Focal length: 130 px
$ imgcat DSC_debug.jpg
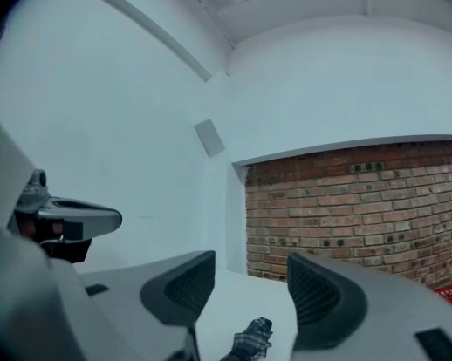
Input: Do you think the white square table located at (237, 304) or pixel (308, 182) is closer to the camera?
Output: The white square table located at (237, 304).
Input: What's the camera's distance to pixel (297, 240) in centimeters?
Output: 65.4 cm.
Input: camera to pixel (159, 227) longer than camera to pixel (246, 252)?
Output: No.
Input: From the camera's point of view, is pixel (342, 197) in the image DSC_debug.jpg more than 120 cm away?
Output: No.
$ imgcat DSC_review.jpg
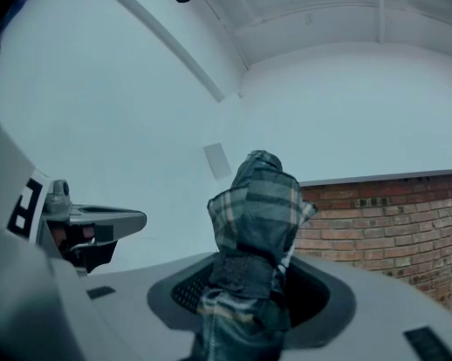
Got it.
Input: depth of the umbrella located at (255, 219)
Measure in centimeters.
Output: 7.5 cm.
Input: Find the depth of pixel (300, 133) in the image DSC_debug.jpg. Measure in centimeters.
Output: 63.1 cm.
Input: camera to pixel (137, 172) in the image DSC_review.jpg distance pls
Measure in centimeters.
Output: 54.0 cm.
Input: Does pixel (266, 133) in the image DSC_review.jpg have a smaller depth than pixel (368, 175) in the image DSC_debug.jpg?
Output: No.
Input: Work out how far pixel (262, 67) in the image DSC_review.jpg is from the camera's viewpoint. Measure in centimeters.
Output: 130.1 cm.
